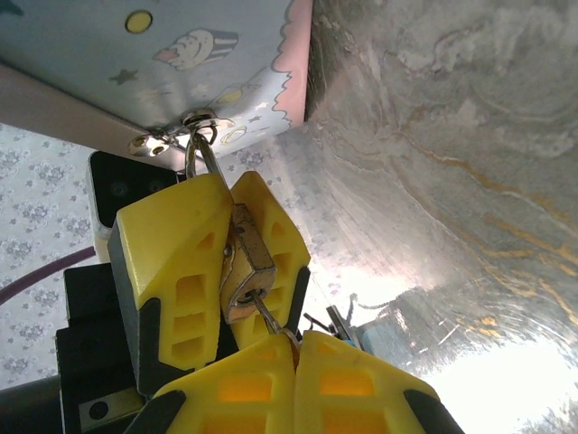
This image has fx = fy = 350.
Which is further into the scene, the spot at pixel [411, 299] or the key located at [268, 320]?
The spot at pixel [411, 299]

From the camera, how far is the spot at pixel [327, 118]?
15.4 centimeters

From the camera, how far is the padlock located at [242, 264]?
9.9 centimeters

Find the distance between the spot at pixel [11, 309] and the camera.
74.5 centimeters

How far does the spot at pixel [145, 382] lie from the point of view of this shot?
10.9 centimeters

